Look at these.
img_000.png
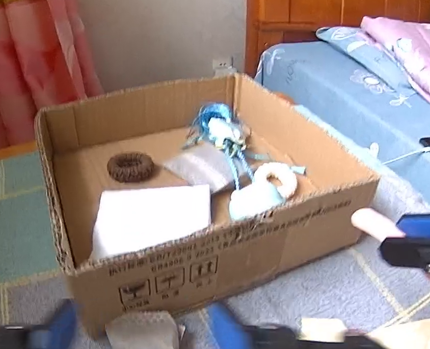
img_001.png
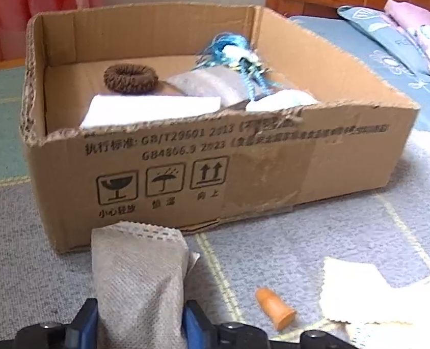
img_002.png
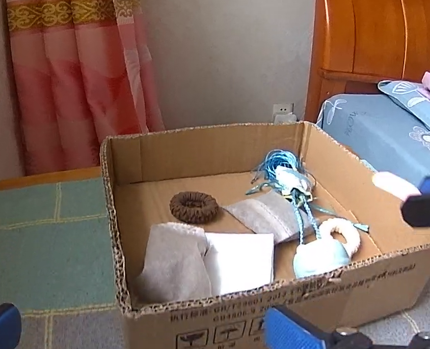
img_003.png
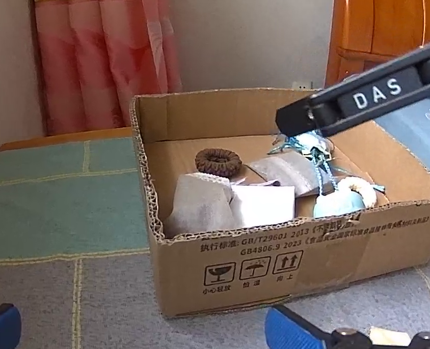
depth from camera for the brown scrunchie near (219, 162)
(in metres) ~0.392 metres.
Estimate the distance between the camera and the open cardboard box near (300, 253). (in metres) ~0.243 metres.
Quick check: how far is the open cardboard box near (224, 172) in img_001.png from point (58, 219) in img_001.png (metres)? ~0.087 metres.
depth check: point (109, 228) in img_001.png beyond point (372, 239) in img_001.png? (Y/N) N.
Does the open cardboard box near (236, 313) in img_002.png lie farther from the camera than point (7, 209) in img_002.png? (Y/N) N.
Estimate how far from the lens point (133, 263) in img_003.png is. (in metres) ~0.291 metres.
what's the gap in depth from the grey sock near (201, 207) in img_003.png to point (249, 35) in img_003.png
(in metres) ~0.974 metres.
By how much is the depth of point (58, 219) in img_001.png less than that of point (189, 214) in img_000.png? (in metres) 0.138 metres.
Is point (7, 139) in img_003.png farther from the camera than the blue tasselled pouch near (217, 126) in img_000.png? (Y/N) Y.
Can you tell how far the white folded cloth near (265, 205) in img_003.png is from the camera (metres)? ~0.320 metres.
